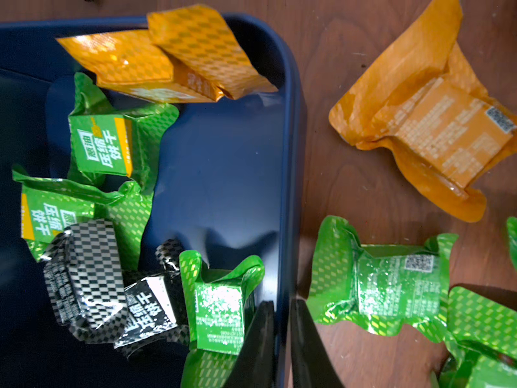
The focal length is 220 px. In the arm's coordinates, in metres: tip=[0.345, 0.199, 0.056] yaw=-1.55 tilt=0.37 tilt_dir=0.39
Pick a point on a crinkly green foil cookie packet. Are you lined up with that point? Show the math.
Crinkly green foil cookie packet: at (507, 350)
Going straight down, the gripper lands at: (298, 269)
Gap right in the picture ≈ 0.111 m
Gap up in the picture ≈ -0.028 m
Picture right, in the arm's axes = (cos(yaw), sin(yaw)) = (cos(-1.55), sin(-1.55)) = (0.021, -1.000)
Picture up, in the arm's axes = (-sin(yaw), cos(yaw)) = (1.000, 0.021)
Move = gap right * picture right + gap up * picture up = 0.111 * (0.021, -1.000) + (-0.028) * (1.000, 0.021) = (-0.026, -0.112) m
New position = tip + move = (0.345, 0.199) + (-0.026, -0.112) = (0.319, 0.087) m
Distance to move = sqrt((-0.026)^2 + (-0.112)^2) = 0.115 m
Lined up (within 0.02 m)? 0.115 >= 0.02, so no
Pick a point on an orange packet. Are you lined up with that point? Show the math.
Orange packet: at (418, 107)
Going straight down, the gripper lands at: (298, 269)
Gap right in the picture ≈ 0.058 m
Gap up in the picture ≈ 0.087 m
Picture right, in the arm's axes = (cos(yaw), sin(yaw)) = (cos(-1.55), sin(-1.55)) = (0.021, -1.000)
Picture up, in the arm's axes = (-sin(yaw), cos(yaw)) = (1.000, 0.021)
Move = gap right * picture right + gap up * picture up = 0.058 * (0.021, -1.000) + 0.087 * (1.000, 0.021) = (0.088, -0.056) m
New position = tip + move = (0.345, 0.199) + (0.088, -0.056) = (0.433, 0.143) m
Distance to move = sqrt(0.088^2 + (-0.056)^2) = 0.104 m
Lined up (within 0.02 m)? 0.104 >= 0.02, so no
